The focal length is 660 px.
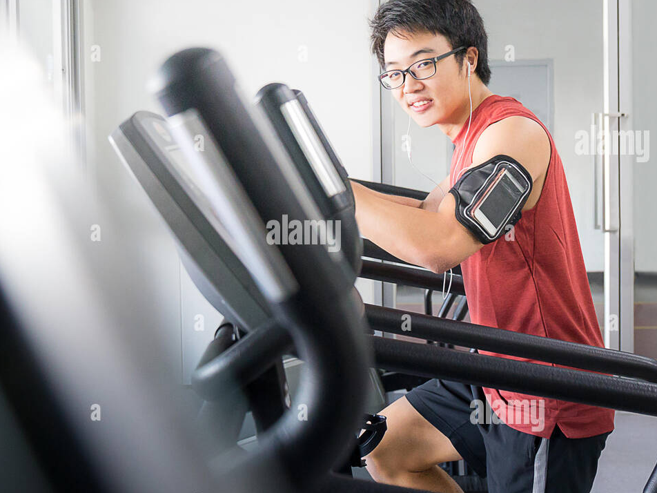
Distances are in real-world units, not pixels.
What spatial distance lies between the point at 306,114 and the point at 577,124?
598 cm

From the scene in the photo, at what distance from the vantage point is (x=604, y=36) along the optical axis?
321 cm

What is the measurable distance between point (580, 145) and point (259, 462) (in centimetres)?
579

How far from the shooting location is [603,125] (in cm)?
321

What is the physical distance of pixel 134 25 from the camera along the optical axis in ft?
10.3

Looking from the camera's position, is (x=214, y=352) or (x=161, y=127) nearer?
(x=161, y=127)

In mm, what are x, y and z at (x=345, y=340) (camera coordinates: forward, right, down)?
(409, 10, 58)

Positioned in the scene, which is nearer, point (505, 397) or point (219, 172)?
point (219, 172)

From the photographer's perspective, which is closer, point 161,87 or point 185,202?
point 161,87

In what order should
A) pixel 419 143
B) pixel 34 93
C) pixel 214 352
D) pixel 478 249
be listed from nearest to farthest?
pixel 34 93 → pixel 214 352 → pixel 478 249 → pixel 419 143

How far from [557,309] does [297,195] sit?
878mm

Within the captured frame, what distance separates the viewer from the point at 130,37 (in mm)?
3133

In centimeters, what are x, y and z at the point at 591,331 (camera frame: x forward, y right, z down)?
(116, 46, 15)

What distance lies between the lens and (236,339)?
863 millimetres

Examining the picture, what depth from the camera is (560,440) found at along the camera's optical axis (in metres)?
1.10

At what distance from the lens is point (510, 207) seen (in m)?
1.06

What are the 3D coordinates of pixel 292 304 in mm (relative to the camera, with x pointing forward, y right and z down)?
(380, -21, 34)

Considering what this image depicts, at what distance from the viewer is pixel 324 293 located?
1.25 feet

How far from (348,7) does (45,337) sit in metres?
2.99

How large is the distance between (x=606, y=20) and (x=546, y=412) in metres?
2.65

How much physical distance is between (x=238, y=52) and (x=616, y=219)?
6.48ft

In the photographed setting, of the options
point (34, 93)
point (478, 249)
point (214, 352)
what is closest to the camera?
point (34, 93)

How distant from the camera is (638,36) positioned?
345 centimetres
